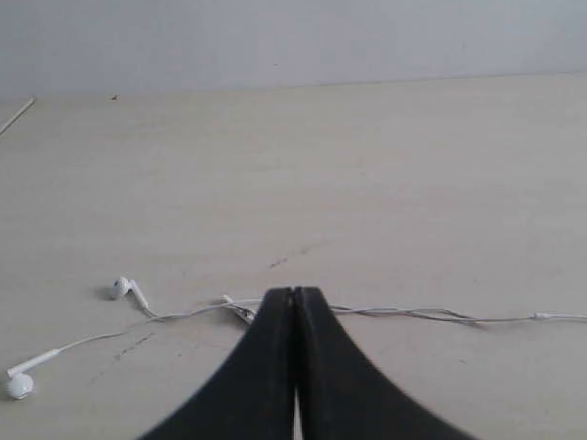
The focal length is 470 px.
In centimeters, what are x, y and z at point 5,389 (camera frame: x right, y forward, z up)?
(-18.2, 30.5, -10.7)

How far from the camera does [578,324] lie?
32.4cm

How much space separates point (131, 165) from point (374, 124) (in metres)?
0.282

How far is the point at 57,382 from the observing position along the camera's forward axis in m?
0.308

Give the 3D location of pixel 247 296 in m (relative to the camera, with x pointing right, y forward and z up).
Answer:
(-0.035, 0.356, -0.057)

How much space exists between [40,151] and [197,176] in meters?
0.203

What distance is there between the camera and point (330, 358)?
0.274 ft

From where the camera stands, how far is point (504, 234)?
0.397m

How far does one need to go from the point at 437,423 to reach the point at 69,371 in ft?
1.007

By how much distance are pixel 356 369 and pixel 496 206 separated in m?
0.388

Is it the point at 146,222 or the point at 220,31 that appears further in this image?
the point at 220,31

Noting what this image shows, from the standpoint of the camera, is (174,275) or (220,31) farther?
(220,31)

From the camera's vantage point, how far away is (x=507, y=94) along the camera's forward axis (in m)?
0.602

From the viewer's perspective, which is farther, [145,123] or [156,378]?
[145,123]

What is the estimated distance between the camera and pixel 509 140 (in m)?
0.513

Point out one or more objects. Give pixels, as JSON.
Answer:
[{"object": "cable", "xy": [414, 314]}]

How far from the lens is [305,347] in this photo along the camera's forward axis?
90 millimetres

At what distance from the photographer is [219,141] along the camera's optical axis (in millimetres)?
544
